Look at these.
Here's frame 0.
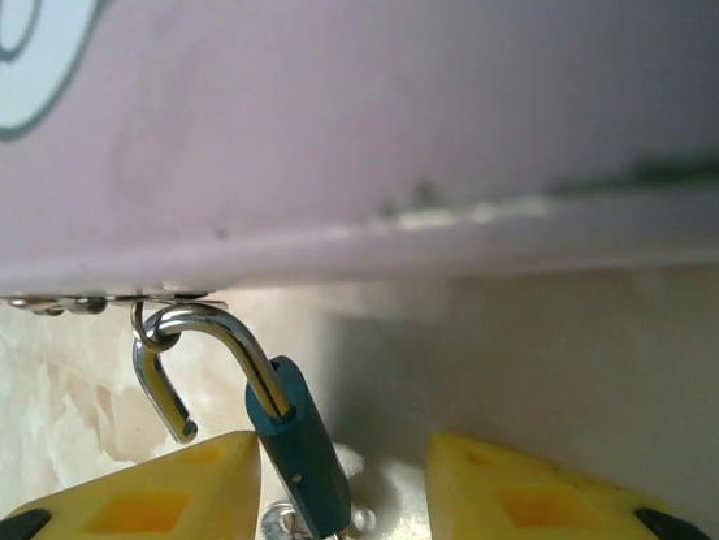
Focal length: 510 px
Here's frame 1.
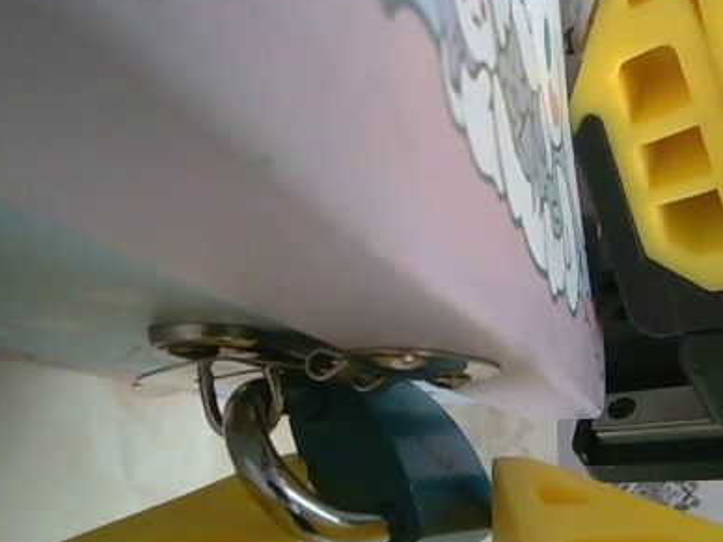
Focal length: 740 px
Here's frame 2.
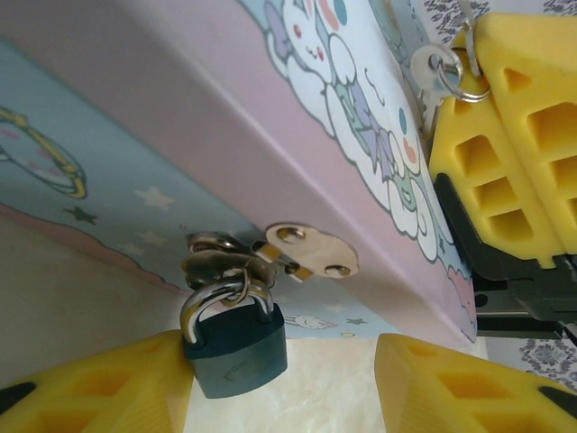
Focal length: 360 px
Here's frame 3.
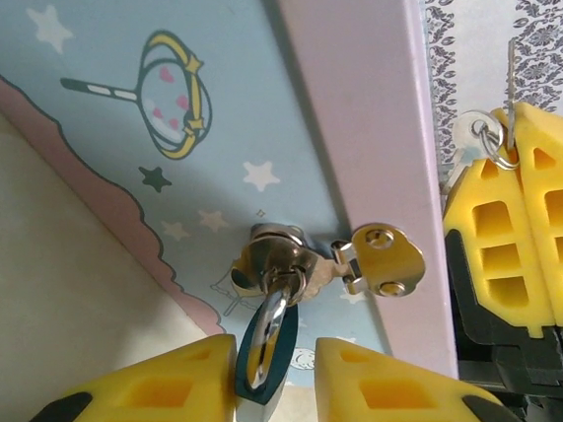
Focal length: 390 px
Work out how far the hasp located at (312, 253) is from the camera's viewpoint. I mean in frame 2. 66 millimetres
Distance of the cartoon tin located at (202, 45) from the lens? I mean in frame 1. 34 millimetres
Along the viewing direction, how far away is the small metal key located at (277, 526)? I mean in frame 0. 113 millimetres
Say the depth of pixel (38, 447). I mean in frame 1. 112 millimetres
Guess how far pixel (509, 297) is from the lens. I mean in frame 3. 118 millimetres
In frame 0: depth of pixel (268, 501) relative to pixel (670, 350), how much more 44 millimetres
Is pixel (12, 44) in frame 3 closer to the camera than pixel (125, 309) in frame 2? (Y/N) Y
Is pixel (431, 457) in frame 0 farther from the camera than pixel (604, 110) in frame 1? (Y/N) N
